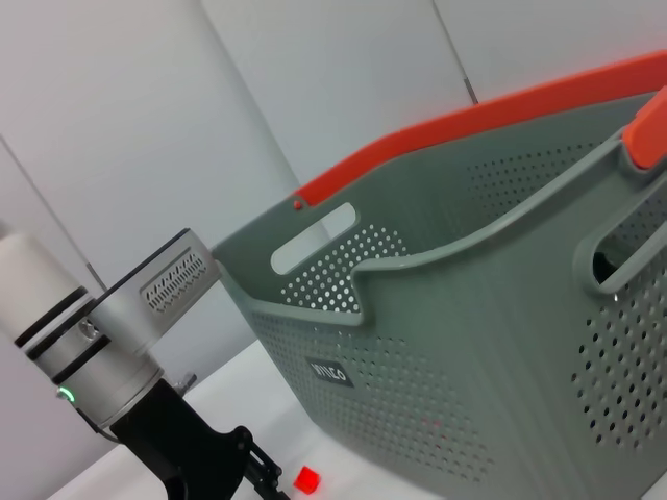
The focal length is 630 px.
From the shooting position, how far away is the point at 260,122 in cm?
86.1

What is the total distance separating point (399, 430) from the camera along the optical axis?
0.404 metres

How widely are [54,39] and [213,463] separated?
56.8cm

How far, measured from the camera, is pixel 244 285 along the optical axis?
0.560 metres

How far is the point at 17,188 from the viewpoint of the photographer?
29.89 inches

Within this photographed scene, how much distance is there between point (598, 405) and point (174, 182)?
2.095ft

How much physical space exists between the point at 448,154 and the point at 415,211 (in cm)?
7.7

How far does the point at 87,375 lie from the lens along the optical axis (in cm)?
38.8

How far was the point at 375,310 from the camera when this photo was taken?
33.2cm

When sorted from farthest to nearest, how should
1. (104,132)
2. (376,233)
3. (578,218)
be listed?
(104,132) → (376,233) → (578,218)

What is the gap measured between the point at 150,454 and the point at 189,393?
404 mm

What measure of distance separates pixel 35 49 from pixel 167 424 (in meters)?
0.541

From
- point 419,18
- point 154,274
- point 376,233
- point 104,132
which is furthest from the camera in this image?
point 104,132

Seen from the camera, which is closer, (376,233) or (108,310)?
(108,310)

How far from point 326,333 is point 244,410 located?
317 millimetres

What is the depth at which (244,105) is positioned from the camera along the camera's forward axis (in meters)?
0.852

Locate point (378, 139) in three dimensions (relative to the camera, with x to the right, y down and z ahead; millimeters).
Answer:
(37, -110, 613)

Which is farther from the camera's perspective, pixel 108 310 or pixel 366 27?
pixel 366 27

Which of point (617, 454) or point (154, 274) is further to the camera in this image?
point (154, 274)

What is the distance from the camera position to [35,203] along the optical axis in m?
0.770

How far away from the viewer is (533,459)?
321mm

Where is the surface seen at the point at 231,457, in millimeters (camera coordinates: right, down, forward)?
(-76, 144, 443)

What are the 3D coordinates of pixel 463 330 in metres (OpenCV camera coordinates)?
(0.058, 0.037, 0.298)
